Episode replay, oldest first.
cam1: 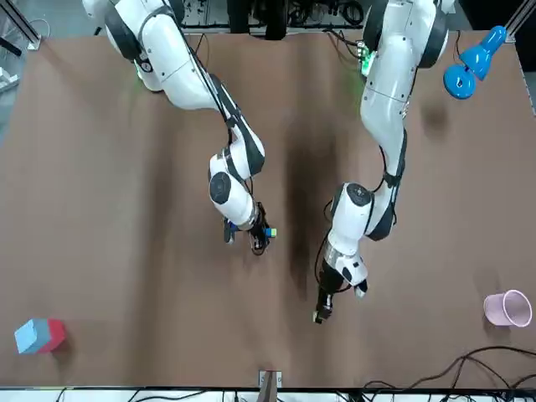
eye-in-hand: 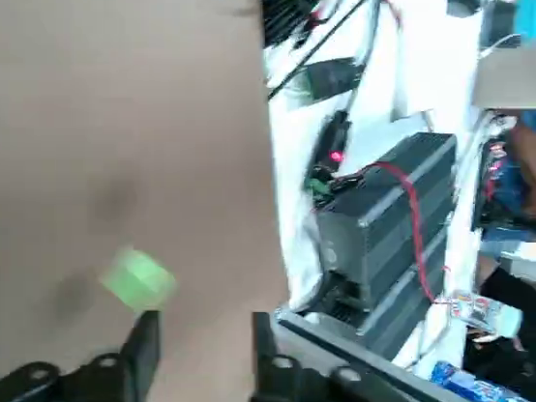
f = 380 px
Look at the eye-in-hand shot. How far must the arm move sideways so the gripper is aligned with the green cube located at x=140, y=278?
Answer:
left: 1.0 inches
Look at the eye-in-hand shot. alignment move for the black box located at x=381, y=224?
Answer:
right: 6.0 inches, up: 0.4 inches
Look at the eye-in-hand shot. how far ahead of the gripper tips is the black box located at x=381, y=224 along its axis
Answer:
8.3 inches
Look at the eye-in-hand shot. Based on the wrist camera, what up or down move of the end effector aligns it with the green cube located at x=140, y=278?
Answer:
up: 0.9 inches
